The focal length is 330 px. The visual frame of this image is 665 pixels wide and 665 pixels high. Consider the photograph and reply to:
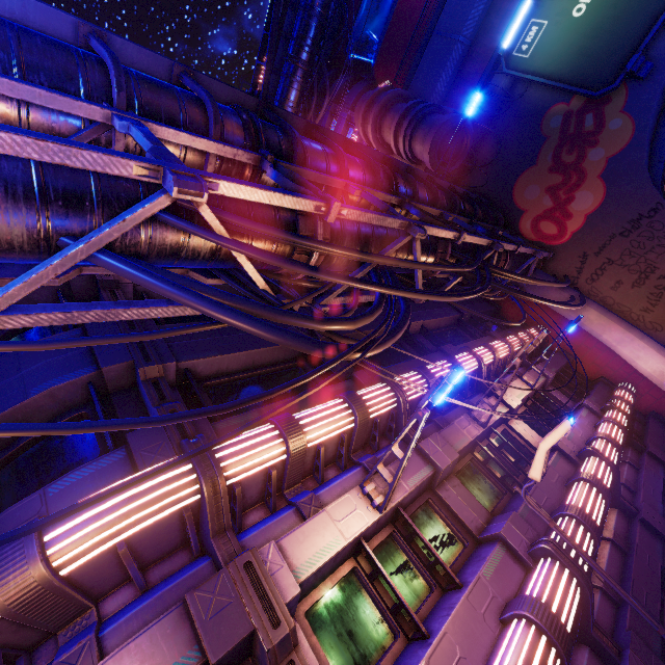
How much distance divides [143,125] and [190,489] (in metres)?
5.36

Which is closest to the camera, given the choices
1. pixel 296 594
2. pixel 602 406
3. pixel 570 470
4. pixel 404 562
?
pixel 296 594

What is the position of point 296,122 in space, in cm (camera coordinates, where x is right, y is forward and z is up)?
(-95, 884, 559)

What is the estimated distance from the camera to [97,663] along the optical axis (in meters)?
3.79

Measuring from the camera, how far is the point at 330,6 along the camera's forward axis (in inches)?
1357

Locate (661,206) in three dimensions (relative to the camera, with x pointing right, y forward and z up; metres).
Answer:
(13.78, 13.93, 5.29)

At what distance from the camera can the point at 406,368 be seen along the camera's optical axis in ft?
34.8

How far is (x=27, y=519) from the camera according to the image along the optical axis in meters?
4.45

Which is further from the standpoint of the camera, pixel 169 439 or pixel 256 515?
pixel 256 515

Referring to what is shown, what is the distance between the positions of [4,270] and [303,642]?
249 inches

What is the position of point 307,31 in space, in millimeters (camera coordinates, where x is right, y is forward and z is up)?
(-2562, 33469, 30279)

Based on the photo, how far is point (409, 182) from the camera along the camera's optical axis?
433 inches

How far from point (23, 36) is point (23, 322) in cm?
396

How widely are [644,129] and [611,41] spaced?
13.0 feet

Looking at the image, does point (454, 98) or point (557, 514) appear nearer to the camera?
point (557, 514)

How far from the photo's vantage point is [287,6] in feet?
110

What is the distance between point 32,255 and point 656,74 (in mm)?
21628

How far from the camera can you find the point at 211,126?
604 centimetres

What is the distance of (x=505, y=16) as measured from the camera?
741 inches

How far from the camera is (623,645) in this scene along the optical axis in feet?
19.4

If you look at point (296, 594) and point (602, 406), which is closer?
point (296, 594)

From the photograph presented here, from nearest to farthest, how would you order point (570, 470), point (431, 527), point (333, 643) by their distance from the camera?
1. point (333, 643)
2. point (431, 527)
3. point (570, 470)

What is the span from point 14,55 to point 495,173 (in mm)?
19757
